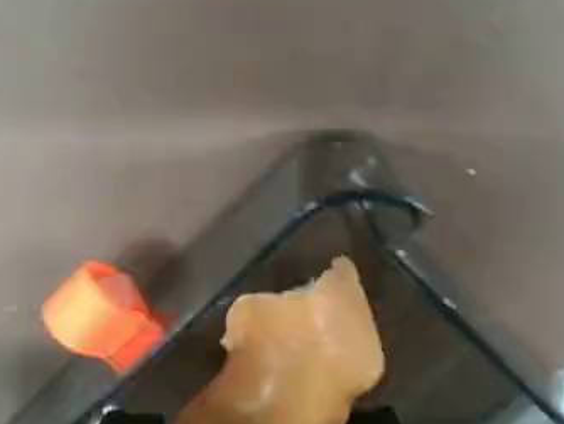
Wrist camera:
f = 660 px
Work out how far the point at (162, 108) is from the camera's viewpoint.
Around 14.4 centimeters.
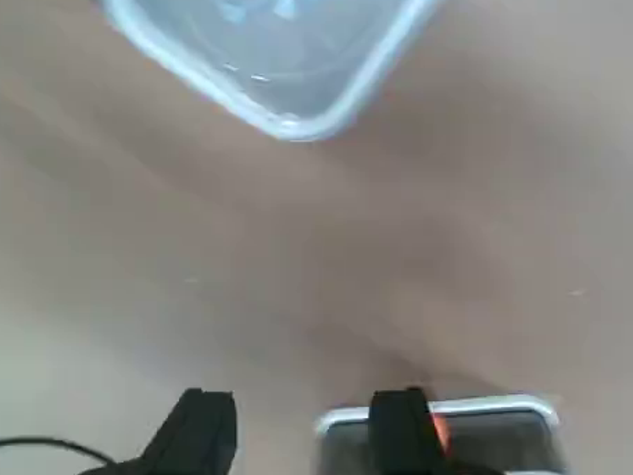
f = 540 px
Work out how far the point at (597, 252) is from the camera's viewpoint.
Around 23.7 centimeters.
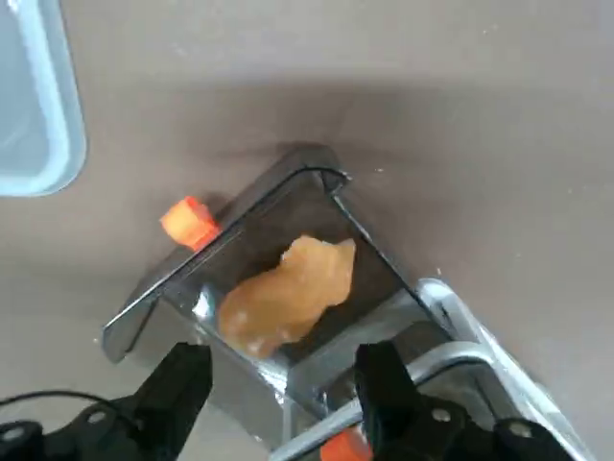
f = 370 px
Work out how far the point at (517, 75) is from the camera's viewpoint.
Around 15.6 centimeters.
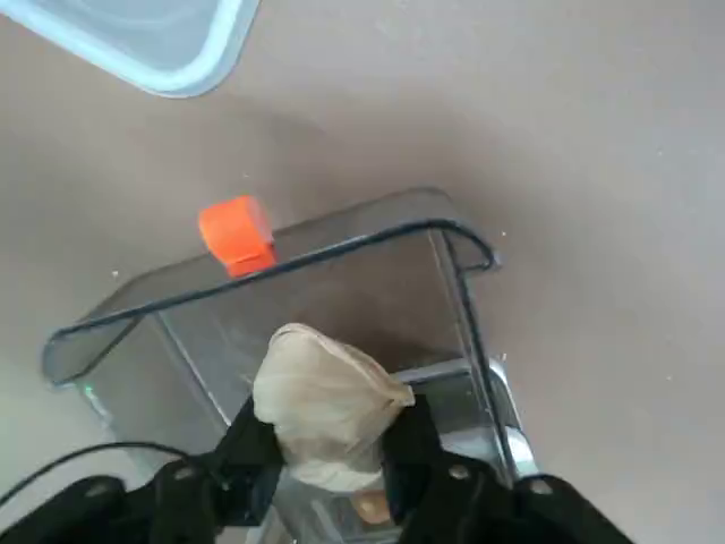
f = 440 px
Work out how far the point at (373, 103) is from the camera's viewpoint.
Around 17.6 centimeters.
